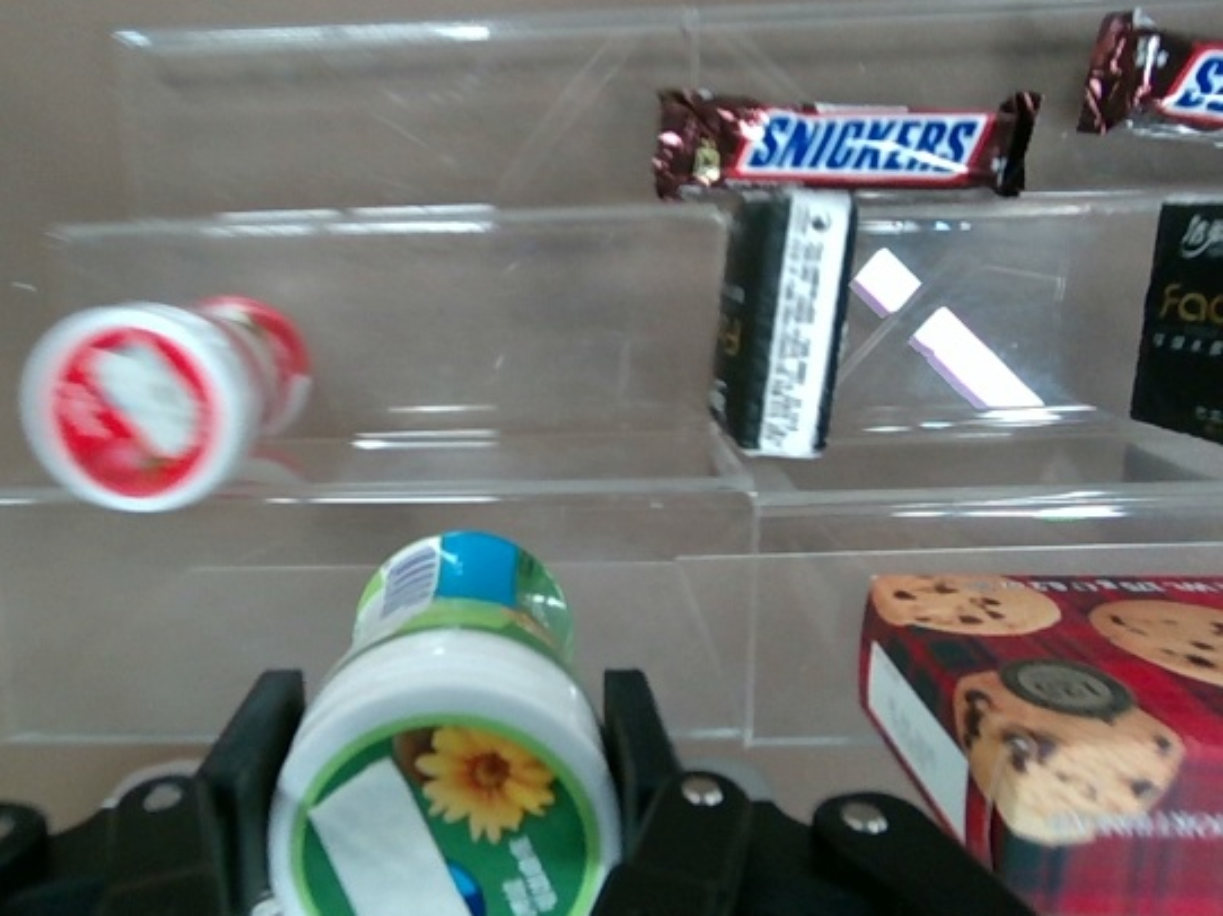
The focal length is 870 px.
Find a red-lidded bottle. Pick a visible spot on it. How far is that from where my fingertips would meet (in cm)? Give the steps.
Where the fingertips would meet: pixel (456, 701), depth ~ 15.5 cm
Red-lidded bottle: pixel (152, 400), depth ~ 22.5 cm
Ahead = object depth - fingertip depth = 22.5 - 15.5 = 7.0 cm
Right of the fingertips ~ -8.4 cm
Down from the fingertips ~ -5.4 cm
Distance = sqrt(ahead**2 + right**2 + down**2) = sqrt(7.0**2 + (-8.4)**2 + (-5.4)**2) = 12.2 cm
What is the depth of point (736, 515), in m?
0.255
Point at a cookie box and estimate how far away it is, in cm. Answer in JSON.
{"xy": [1054, 727], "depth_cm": 17.3}
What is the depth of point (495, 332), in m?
0.390
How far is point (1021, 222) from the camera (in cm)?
35.8
